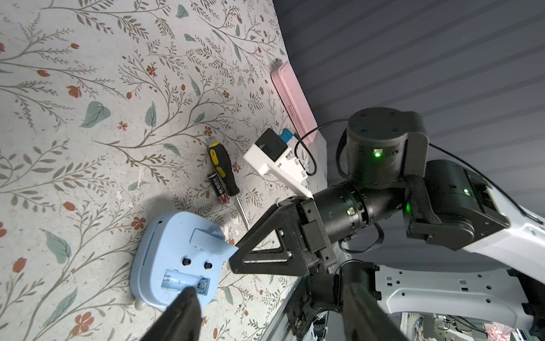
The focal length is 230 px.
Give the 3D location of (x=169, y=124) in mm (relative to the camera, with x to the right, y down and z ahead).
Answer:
(-135, -57, 302)

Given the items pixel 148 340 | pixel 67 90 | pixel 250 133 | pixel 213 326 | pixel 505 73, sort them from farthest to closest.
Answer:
pixel 505 73, pixel 250 133, pixel 213 326, pixel 67 90, pixel 148 340

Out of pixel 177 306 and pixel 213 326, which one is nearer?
pixel 177 306

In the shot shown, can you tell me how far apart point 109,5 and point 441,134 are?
2.268ft

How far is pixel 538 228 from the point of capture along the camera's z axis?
0.233m

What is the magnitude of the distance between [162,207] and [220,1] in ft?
1.300

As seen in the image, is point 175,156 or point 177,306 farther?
point 175,156

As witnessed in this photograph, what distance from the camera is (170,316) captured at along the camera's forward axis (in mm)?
76

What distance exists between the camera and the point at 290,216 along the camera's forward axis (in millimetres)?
218

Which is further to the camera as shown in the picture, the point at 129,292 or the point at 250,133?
the point at 250,133

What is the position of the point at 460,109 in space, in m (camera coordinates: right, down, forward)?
(0.441, -0.135, 0.546)

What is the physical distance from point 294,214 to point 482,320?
14.06 inches

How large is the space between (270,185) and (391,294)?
26.8cm

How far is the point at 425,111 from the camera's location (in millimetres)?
579

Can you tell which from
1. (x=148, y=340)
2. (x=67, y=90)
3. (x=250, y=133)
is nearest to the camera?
(x=148, y=340)

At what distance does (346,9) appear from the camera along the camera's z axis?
599mm

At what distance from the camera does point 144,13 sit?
11.87 inches

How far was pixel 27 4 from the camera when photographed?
0.202 metres

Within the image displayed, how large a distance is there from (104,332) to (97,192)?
0.118m

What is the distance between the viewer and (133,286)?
22.2 cm

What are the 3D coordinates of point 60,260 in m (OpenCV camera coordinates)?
(-0.176, 0.069, 0.190)

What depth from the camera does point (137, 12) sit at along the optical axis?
29.2 cm

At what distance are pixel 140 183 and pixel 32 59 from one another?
0.136m
